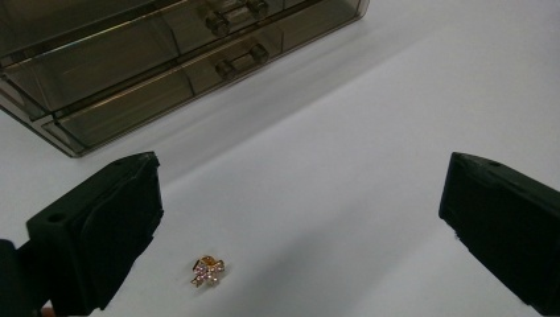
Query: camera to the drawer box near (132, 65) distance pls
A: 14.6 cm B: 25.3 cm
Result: A
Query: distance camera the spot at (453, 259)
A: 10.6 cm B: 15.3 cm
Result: B
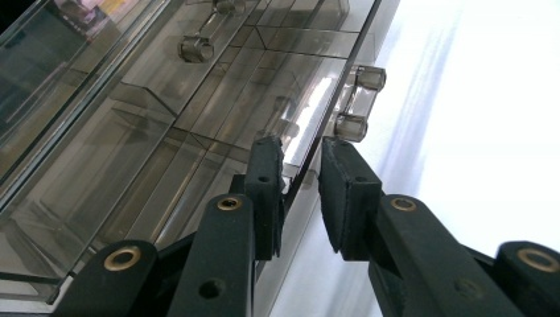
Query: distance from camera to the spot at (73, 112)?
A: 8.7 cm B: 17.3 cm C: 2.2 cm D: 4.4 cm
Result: A
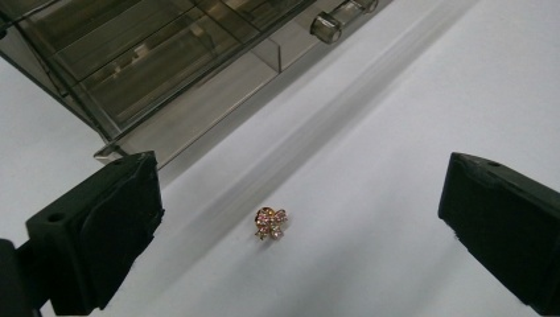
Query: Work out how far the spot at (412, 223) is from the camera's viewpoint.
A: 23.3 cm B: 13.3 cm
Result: B
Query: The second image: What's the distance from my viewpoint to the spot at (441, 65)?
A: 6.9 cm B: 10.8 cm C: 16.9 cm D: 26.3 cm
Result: C
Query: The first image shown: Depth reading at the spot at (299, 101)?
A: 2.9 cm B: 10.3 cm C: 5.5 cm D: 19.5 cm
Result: D
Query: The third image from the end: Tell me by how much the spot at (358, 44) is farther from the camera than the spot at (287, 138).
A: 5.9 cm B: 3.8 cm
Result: B
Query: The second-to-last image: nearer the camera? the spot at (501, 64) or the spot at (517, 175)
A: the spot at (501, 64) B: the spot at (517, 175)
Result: B
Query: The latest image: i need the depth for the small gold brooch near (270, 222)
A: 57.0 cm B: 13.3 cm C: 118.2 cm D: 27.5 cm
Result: B
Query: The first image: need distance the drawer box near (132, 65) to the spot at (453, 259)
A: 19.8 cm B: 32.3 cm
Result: A
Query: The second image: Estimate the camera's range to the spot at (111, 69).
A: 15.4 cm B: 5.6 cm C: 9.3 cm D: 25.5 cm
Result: C
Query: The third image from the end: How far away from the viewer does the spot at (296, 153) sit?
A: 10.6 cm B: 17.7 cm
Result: B
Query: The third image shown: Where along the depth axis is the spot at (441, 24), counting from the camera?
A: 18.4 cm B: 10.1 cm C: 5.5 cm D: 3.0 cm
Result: A
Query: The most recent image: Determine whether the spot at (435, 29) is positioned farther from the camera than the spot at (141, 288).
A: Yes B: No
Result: A
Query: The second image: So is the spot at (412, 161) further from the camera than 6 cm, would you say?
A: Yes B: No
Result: A
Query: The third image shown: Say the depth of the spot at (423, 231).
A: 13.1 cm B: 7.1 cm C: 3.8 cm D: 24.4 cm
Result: A
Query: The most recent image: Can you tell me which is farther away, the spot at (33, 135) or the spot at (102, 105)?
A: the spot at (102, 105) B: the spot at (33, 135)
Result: B
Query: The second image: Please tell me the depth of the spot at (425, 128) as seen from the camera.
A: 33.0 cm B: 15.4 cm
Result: B
